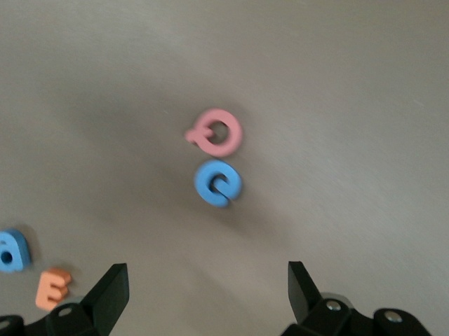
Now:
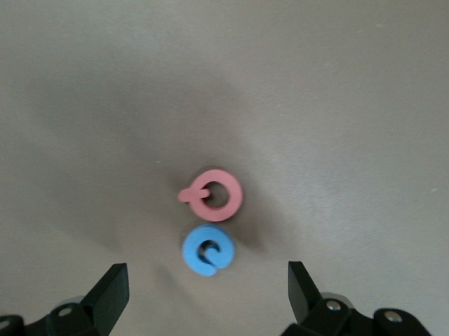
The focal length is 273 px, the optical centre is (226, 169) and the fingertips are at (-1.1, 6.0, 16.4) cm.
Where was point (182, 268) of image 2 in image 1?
[197, 202]
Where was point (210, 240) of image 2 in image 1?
[218, 174]
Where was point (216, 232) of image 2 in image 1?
[222, 165]
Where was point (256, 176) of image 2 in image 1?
[252, 112]
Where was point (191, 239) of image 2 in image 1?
[200, 174]
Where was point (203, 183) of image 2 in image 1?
[205, 123]
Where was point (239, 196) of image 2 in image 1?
[239, 131]
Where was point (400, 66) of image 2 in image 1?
out of view
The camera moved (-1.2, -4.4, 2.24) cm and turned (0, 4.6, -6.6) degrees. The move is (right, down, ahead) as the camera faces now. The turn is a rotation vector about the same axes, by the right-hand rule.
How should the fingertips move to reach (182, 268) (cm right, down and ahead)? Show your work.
Same point in image 1: (197, 202)
Lens distortion: small
With the camera's turn undone = (197, 202) rotated by (0, -4.6, 6.6) degrees = (171, 198)
Disparity in y = 198 - 268 = -70 px
Pixels from centre = 198 - 169 = 29 px
Depth = (focal length × move down - pixels from centre × move ahead) / disparity = (273 × (-4.4) - 29 × 2.24) / (-70) = (-1201.2 - 64.96) / (-70) = -1266.16 / (-70) = 18.1 cm
Right of the camera = (x - centre x) × depth / focal length = (182 - 226) × 18.1 / 273 = -2.9 cm
Down from the camera = (y - centre y) × depth / focal length = (268 - 169) × 18.1 / 273 = 6.6 cm
From the fingertips = (right, down, depth) - fingertips = (-2.9, 6.6, 18.1) - (-1.1, 6.0, 16.4) = (-1.8, 0.6, 1.7) cm
If I closed now, would that point be between the fingertips? no
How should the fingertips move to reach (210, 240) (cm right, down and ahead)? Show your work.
Same point in image 1: (218, 174)
Lens distortion: small
With the camera's turn undone = (218, 174) rotated by (0, -4.6, 6.6) degrees = (195, 172)
Disparity in y = 172 - 240 = -68 px
Pixels from centre = 172 - 169 = 3 px
Depth = (focal length × move down - pixels from centre × move ahead) / disparity = (273 × (-4.4) - 3 × 2.24) / (-68) = (-1201.2 - 6.72) / (-68) = -1207.92 / (-68) = 17.8 cm
Right of the camera = (x - centre x) × depth / focal length = (210 - 226) × 17.8 / 273 = -1.0 cm
Down from the camera = (y - centre y) × depth / focal length = (240 - 169) × 17.8 / 273 = 4.6 cm
From the fingertips = (right, down, depth) - fingertips = (-1.0, 4.6, 17.8) - (-1.1, 6.0, 16.4) = (0.1, -1.4, 1.4) cm
If I closed now, would that point be between the fingertips? no
